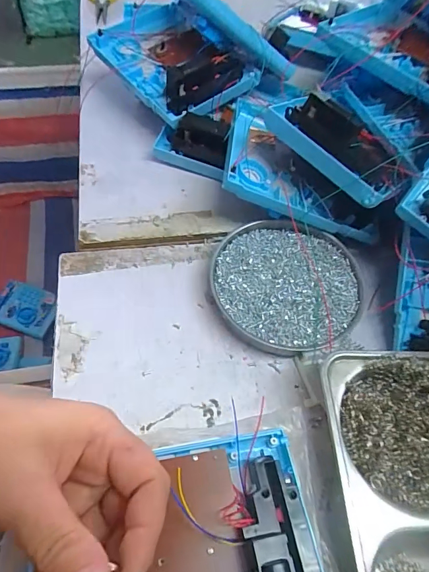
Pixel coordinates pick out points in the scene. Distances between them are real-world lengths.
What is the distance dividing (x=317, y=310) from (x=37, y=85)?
38.79 inches

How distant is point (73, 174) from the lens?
1.208 metres

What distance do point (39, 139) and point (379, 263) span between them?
103.1 cm

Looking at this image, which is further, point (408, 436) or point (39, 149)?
point (39, 149)

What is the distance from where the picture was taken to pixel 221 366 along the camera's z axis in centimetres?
32.5

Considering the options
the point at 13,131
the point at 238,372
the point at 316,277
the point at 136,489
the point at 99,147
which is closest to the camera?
the point at 136,489

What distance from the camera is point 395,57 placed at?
0.403 m

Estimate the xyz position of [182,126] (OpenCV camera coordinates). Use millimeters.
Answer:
(-34, -170, 412)

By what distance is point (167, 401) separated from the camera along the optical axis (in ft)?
0.997

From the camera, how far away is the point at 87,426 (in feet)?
0.588

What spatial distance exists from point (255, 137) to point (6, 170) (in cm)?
102.4

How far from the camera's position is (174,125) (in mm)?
413

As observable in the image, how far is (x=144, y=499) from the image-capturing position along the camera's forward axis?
6.60 inches

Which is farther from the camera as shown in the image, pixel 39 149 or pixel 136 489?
pixel 39 149

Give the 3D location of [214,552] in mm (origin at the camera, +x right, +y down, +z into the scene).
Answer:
(0, 156, 223)

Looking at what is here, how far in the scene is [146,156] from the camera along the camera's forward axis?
1.450ft

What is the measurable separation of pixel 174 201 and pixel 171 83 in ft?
0.409

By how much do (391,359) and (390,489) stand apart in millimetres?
89

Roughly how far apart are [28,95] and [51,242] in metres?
0.502

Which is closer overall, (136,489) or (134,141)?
(136,489)

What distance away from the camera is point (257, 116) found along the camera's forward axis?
41.8 cm

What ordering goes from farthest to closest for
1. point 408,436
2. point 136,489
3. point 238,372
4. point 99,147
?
point 99,147 > point 238,372 > point 408,436 > point 136,489

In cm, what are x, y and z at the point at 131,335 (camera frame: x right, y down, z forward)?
(-7.3, 4.4, 33.2)
